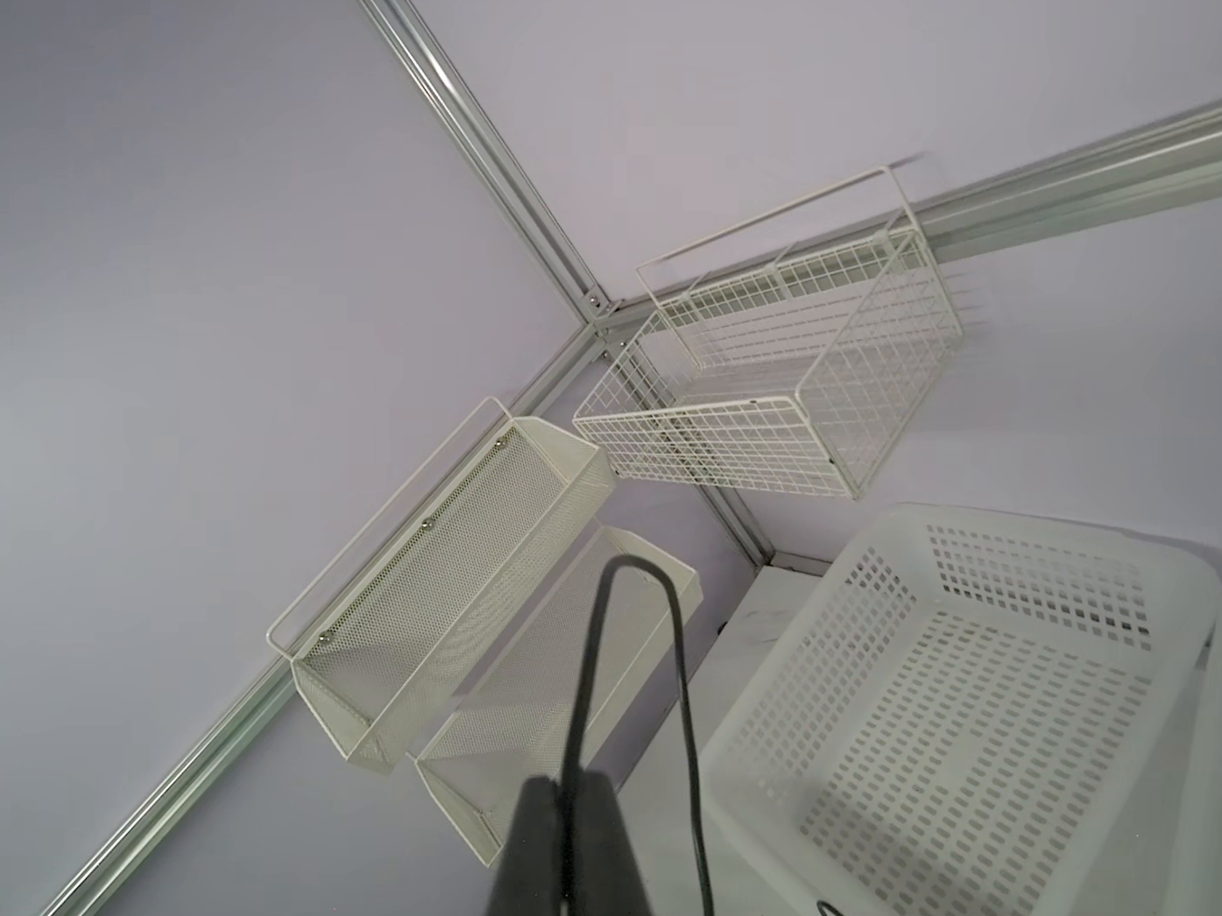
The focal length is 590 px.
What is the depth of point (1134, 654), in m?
0.469
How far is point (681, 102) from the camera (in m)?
0.452
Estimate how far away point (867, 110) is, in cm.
36.7
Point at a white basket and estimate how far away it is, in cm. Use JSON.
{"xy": [935, 737], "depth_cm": 52.7}
